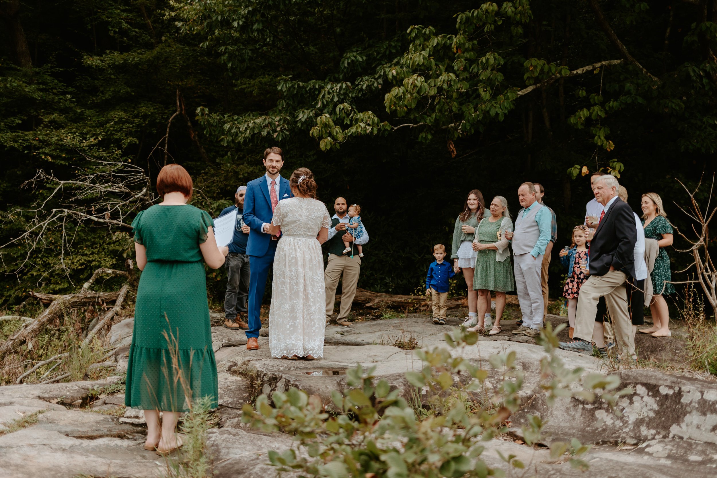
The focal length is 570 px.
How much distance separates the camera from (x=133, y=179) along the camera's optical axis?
1184 cm

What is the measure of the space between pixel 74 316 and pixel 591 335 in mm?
8505

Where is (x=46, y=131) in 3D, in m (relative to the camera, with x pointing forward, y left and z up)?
(13.77, 7.60, 2.62)

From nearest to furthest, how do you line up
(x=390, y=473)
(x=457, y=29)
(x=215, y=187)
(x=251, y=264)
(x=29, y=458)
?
(x=390, y=473) → (x=29, y=458) → (x=251, y=264) → (x=457, y=29) → (x=215, y=187)

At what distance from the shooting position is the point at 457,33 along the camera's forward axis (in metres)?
9.66

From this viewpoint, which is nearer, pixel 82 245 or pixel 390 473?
pixel 390 473

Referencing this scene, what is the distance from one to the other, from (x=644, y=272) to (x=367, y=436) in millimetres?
4739

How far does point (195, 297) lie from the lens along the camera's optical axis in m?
3.64

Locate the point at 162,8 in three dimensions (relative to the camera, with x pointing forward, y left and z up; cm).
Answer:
(1636, 566, 666)

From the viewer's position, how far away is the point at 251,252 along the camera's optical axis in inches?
245

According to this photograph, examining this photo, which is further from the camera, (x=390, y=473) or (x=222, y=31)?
(x=222, y=31)

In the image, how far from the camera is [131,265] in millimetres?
10789

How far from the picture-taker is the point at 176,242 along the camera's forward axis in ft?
11.7

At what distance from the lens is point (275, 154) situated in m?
6.39

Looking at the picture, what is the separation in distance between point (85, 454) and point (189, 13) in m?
11.0

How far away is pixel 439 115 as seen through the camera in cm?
927

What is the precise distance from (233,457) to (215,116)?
963 cm

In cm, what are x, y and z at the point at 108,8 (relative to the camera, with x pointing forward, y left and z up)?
(1569, 693, 638)

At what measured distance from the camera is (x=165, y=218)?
3.55 meters

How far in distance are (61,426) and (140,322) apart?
1084mm

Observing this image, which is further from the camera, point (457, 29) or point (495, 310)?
point (457, 29)

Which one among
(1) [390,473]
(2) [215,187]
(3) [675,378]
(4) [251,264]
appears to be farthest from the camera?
(2) [215,187]

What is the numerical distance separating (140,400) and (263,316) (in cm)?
669
